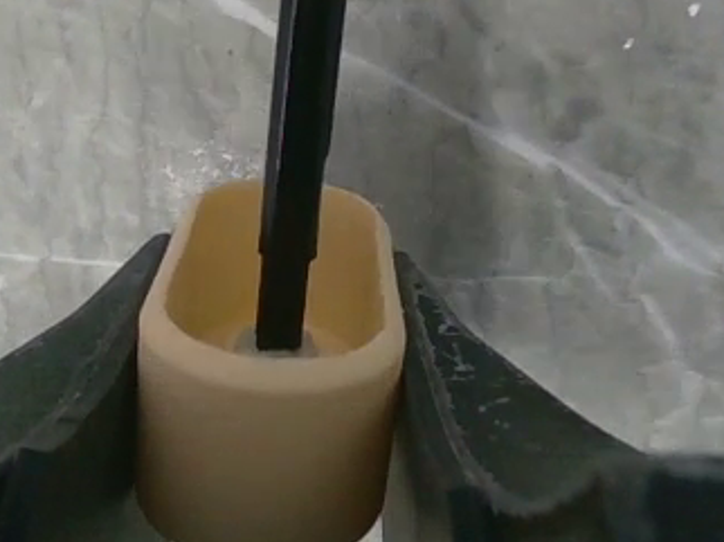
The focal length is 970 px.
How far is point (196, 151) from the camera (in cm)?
17.3
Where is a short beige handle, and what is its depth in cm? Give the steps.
Pixel: (261, 426)
Edges: (139, 372), (398, 376)
Size in the image = √((398 − 139)² + (376 − 372)²) = 259 px
Real size ≈ 2.6 cm
Depth = focal length × real size / size in the image = 970 × 2.6 / 259 = 9.7 cm
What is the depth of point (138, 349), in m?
0.102
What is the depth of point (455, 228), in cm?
16.3
